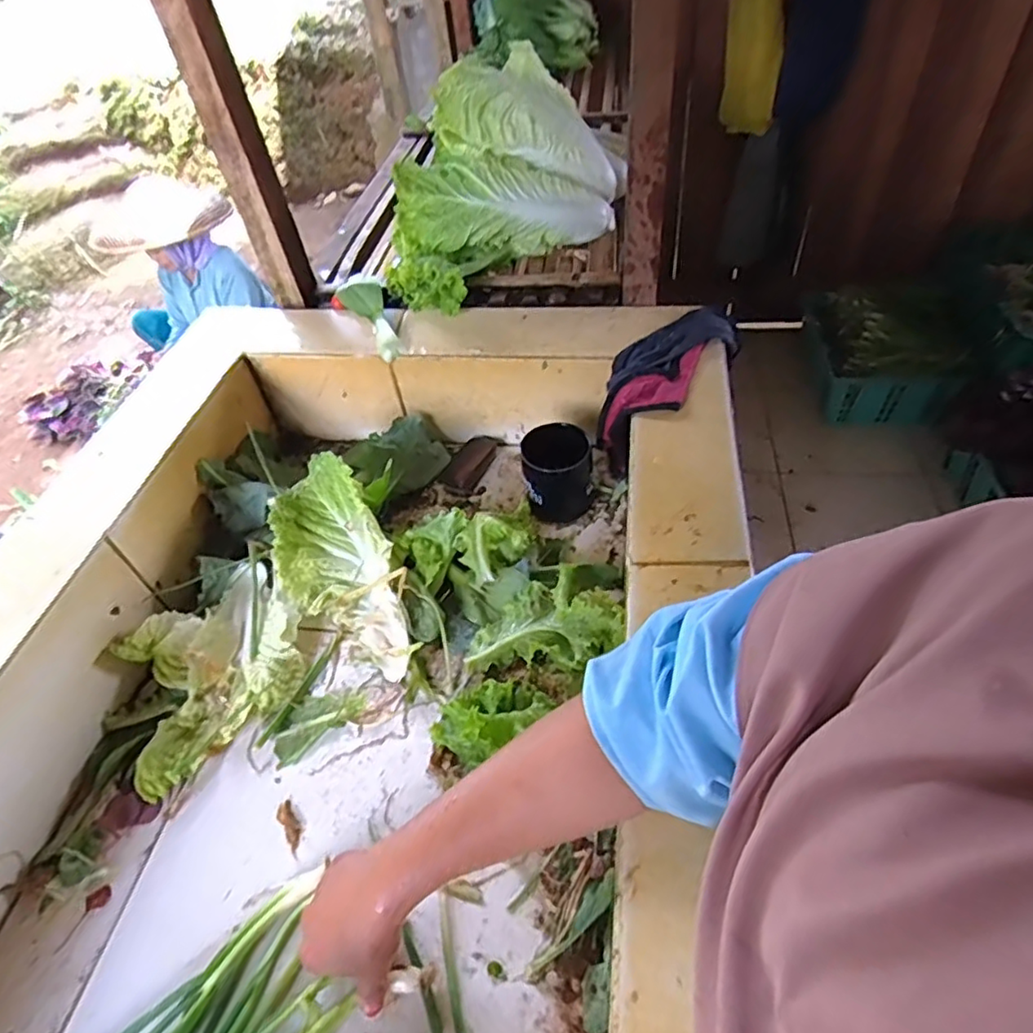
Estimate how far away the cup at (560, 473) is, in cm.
75.2
